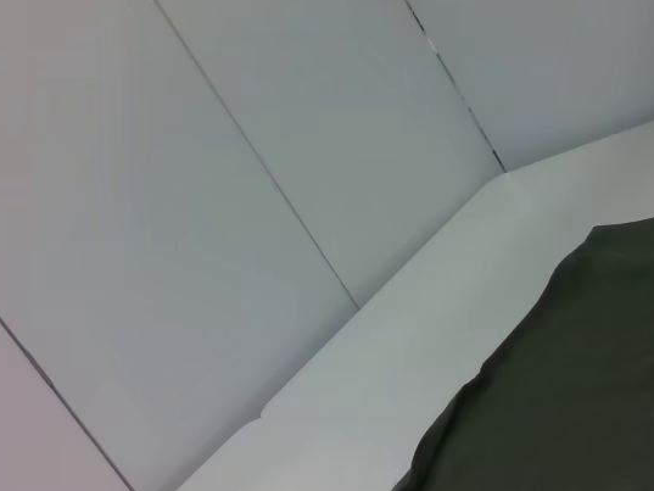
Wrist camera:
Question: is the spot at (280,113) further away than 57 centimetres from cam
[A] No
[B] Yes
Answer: B

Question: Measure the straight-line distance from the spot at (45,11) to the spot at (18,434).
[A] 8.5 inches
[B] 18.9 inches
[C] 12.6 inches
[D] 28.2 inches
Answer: B

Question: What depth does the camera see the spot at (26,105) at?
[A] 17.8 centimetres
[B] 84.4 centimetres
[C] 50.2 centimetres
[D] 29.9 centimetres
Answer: B

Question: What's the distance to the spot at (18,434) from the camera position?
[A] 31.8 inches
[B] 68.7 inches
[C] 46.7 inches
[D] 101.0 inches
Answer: A

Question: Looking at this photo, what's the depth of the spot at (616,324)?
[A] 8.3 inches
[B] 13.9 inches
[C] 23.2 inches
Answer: C

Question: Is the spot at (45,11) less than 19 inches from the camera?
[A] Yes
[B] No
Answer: B

